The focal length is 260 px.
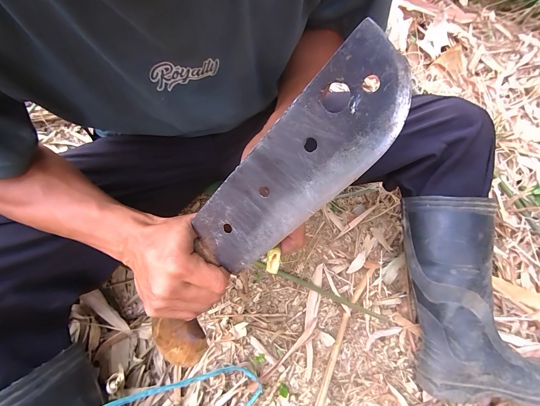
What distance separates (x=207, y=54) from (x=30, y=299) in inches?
13.51

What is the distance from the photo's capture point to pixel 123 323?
0.42m

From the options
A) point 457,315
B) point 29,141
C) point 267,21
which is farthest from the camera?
point 457,315

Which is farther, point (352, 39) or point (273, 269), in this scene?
point (273, 269)

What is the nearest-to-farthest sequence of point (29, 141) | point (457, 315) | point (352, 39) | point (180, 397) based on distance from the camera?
point (352, 39), point (29, 141), point (180, 397), point (457, 315)

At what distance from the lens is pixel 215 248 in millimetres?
249

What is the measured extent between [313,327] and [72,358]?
1.203 feet

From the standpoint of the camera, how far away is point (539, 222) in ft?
2.24

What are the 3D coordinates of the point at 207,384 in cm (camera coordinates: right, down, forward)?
(-10.2, 29.4, 42.4)

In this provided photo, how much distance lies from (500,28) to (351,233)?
1071mm

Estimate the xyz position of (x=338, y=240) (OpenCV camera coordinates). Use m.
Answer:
(0.154, 0.083, 0.585)

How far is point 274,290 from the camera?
0.50 meters

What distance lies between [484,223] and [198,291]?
497mm

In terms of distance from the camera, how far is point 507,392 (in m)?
0.44

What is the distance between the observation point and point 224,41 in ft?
0.77

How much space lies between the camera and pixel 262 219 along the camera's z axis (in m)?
0.22

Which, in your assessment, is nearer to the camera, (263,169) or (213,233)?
(263,169)

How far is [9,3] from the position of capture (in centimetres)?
16.8

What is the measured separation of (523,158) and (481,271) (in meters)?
0.54

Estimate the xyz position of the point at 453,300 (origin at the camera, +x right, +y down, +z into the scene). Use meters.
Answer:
(0.318, 0.170, 0.454)

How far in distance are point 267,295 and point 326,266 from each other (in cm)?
13.7

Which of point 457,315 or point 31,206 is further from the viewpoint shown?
point 457,315

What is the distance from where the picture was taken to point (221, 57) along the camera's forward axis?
253 millimetres
